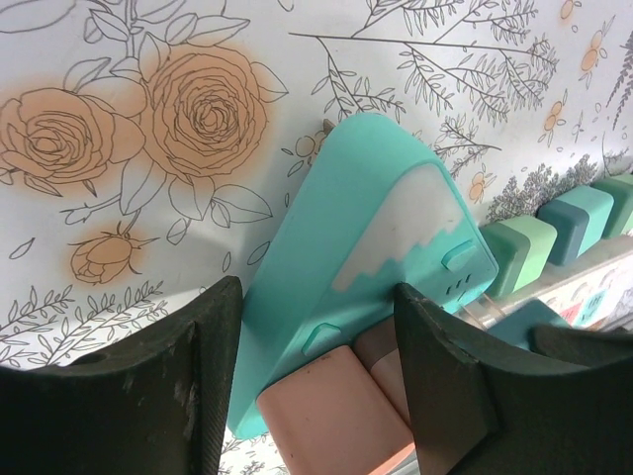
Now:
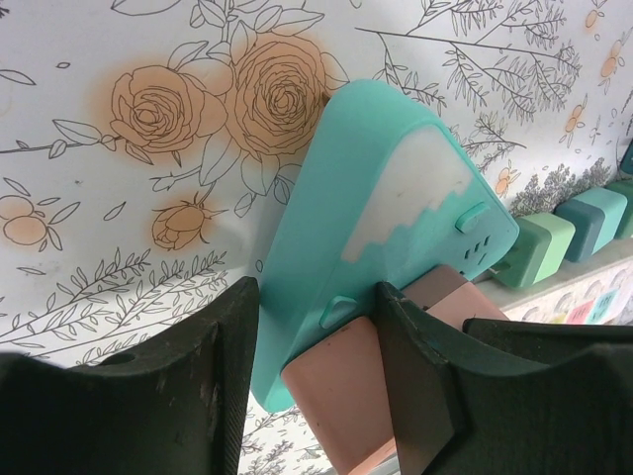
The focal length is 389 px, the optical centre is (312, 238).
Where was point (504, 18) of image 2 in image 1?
[466, 13]
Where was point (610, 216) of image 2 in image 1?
[595, 217]
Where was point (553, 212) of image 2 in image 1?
[535, 214]
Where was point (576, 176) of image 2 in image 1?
[559, 175]
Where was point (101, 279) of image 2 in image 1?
[17, 320]
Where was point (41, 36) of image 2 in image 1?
out of view
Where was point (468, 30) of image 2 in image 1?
[424, 28]
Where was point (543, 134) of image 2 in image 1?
[519, 134]
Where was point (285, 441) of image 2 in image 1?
[255, 462]
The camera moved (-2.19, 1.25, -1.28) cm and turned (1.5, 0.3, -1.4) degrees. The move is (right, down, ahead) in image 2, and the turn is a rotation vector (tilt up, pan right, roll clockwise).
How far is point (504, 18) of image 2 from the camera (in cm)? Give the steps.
Match in image 1: (466, 13)
Lens distortion: small
Without the rotation = (466, 13) rotated by (-1.5, -0.3, 1.4) degrees = (467, 31)
Shift in x = 467 - 504 = -37 px
Pixels from centre = 467 - 312 = 155 px
Depth = (focal length · move right - pixels from centre · move ahead) / shift = (389 · (-2.19) - 155 · (-1.28)) / (-37) = (-851.91 - (-198.4)) / (-37) = -653.51 / (-37) = 17.7 cm
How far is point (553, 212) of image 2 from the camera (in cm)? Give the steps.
Match in image 1: (535, 214)
Lens distortion: small
Without the rotation = (535, 214) rotated by (-1.5, -0.3, 1.4) degrees = (532, 230)
Shift in x = 532 - 553 = -21 px
Pixels from centre = 532 - 312 = 220 px
Depth = (focal length · move right - pixels from centre · move ahead) / shift = (389 · (-2.19) - 220 · (-1.28)) / (-21) = (-851.91 - (-281.6)) / (-21) = -570.31 / (-21) = 27.2 cm
